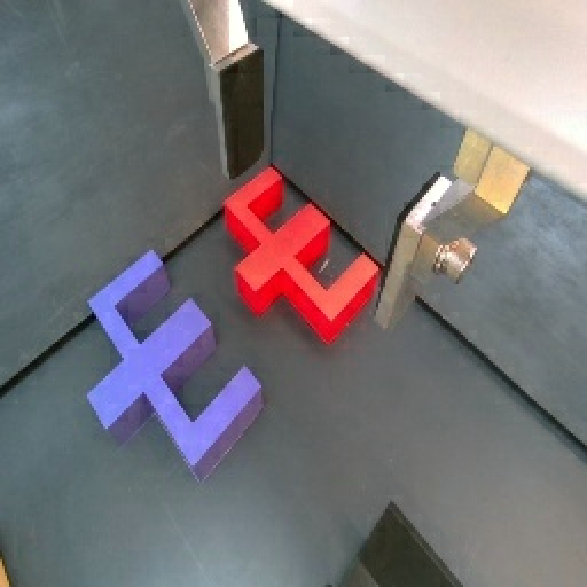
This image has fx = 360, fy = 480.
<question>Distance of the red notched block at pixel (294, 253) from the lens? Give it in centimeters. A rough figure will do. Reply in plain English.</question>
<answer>The camera is separated from the red notched block at pixel (294, 253) by 34 centimeters.</answer>
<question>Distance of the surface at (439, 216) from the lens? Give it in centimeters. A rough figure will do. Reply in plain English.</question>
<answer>The camera is separated from the surface at (439, 216) by 11 centimeters.</answer>
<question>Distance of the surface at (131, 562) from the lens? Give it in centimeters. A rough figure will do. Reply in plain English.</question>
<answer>The camera is separated from the surface at (131, 562) by 25 centimeters.</answer>
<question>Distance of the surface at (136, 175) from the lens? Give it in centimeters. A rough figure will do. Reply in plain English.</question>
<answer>The camera is separated from the surface at (136, 175) by 35 centimeters.</answer>
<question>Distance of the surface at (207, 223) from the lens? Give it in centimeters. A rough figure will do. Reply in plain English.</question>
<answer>The camera is separated from the surface at (207, 223) by 40 centimeters.</answer>
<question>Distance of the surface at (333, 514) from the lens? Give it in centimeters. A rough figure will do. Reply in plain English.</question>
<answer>The camera is separated from the surface at (333, 514) by 27 centimeters.</answer>
